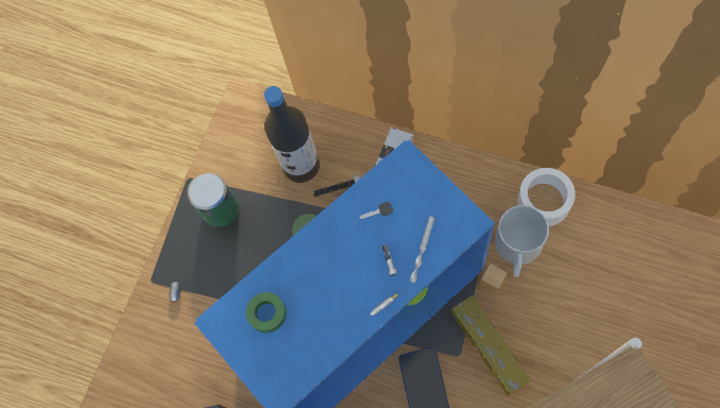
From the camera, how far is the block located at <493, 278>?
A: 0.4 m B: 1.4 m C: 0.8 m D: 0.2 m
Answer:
B: 1.4 m
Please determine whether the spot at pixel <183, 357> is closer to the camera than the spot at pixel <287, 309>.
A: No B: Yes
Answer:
A: No
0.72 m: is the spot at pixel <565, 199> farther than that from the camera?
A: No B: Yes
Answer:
B: Yes
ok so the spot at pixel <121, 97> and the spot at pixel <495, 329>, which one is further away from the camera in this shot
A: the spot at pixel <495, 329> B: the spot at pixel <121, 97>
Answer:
B: the spot at pixel <121, 97>
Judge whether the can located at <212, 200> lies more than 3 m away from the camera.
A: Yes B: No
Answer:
B: No
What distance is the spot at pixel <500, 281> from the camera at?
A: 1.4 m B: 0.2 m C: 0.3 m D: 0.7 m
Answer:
A: 1.4 m
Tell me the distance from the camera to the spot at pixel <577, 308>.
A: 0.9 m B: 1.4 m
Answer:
B: 1.4 m
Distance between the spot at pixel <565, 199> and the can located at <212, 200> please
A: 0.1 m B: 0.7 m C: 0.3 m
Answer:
B: 0.7 m
